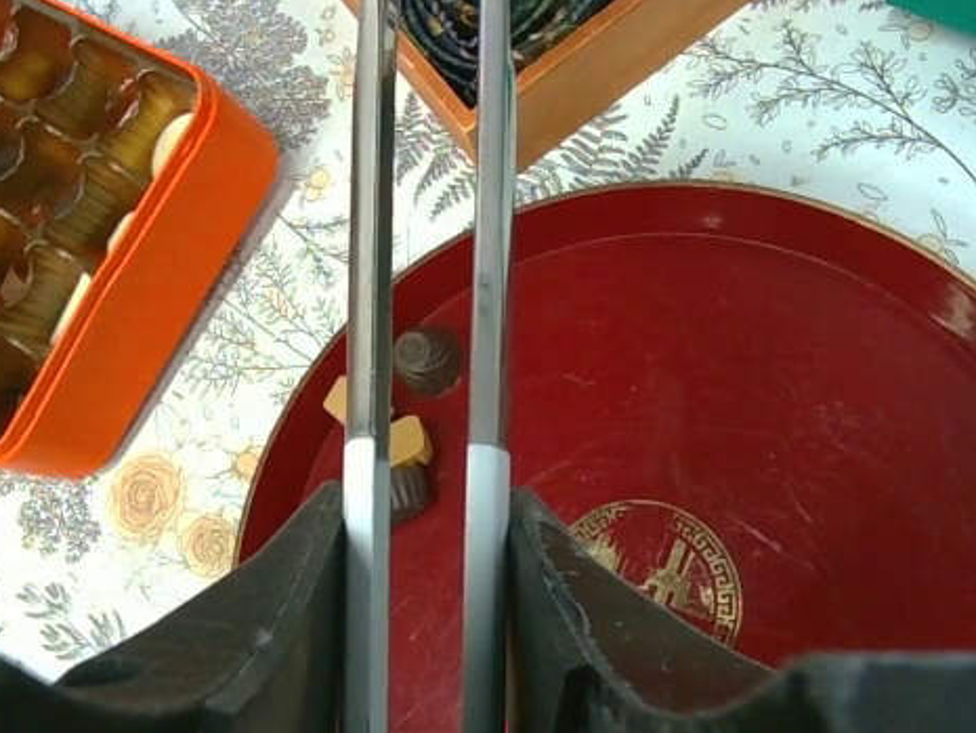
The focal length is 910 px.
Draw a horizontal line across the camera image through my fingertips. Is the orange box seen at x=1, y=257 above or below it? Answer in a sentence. In the camera image, the orange box seen at x=1, y=257 is above the fingertips.
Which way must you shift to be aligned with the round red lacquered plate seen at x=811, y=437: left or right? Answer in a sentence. To grasp the round red lacquered plate, the jaws have to slide right.
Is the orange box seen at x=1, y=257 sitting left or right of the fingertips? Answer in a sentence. For alignment with the orange box seen at x=1, y=257, the direction of travel is left.
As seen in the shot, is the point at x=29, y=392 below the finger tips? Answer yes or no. No.
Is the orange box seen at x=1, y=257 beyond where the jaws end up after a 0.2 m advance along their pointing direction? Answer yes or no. yes
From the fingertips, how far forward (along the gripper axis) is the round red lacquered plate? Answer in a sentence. For the fingertips to be even with the round red lacquered plate, the arm must advance 0.110 m.
